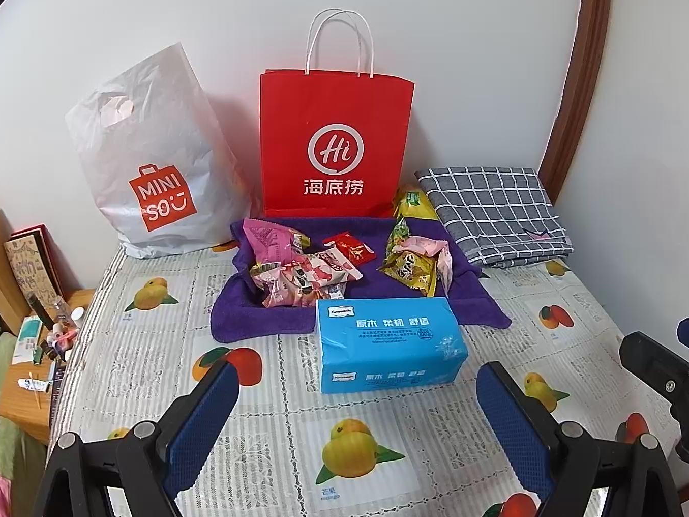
Q1. Regarding the picture, is the purple towel located at (261, 316) down or up from the red paper bag located at (335, 148)?
A1. Down.

Q2. To reach the blue tissue pack located at (389, 341), does the purple towel located at (261, 316) need to go left or right, judging by the image?
A2. Right.

Q3. If the red paper bag located at (335, 148) were slid to the blue tissue pack located at (389, 341), which way would it move in the image, down or up?
A3. Down.

